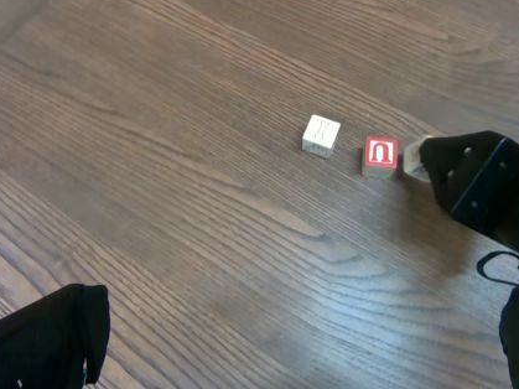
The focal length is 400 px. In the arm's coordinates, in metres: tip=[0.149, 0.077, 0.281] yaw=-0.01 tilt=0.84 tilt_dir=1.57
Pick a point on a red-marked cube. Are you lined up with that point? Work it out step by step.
Red-marked cube: at (382, 148)
Going straight down, the gripper lands at: (291, 322)
Error right in the picture ≈ 0.085 m
Error up in the picture ≈ 0.159 m
Picture right, in the arm's axes = (cos(yaw), sin(yaw)) = (cos(-0.01), sin(-0.01)) = (1.000, -0.010)
Picture up, in the arm's axes = (-sin(yaw), cos(yaw)) = (0.010, 1.000)
Move = error right * picture right + error up * picture up = 0.085 * (1.000, -0.010) + 0.159 * (0.010, 1.000) = (0.087, 0.158) m
Goal = tip + move = (0.149, 0.077) + (0.087, 0.158) = (0.236, 0.235) m
Distance to move = sqrt(0.087^2 + 0.158^2) = 0.180 m
Lined up (within 0.02 m)? 0.180 >= 0.02, so no
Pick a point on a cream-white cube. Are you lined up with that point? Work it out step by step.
Cream-white cube: at (318, 140)
Going straight down, the gripper lands at: (291, 322)
Error right in the picture ≈ 0.024 m
Error up in the picture ≈ 0.167 m
Picture right, in the arm's axes = (cos(yaw), sin(yaw)) = (cos(-0.01), sin(-0.01)) = (1.000, -0.010)
Picture up, in the arm's axes = (-sin(yaw), cos(yaw)) = (0.010, 1.000)
Move = error right * picture right + error up * picture up = 0.024 * (1.000, -0.010) + 0.167 * (0.010, 1.000) = (0.026, 0.167) m
Goal = tip + move = (0.149, 0.077) + (0.026, 0.167) = (0.175, 0.244) m
Distance to move = sqrt(0.026^2 + 0.167^2) = 0.169 m
Lined up (within 0.02 m)? 0.169 >= 0.02, so no
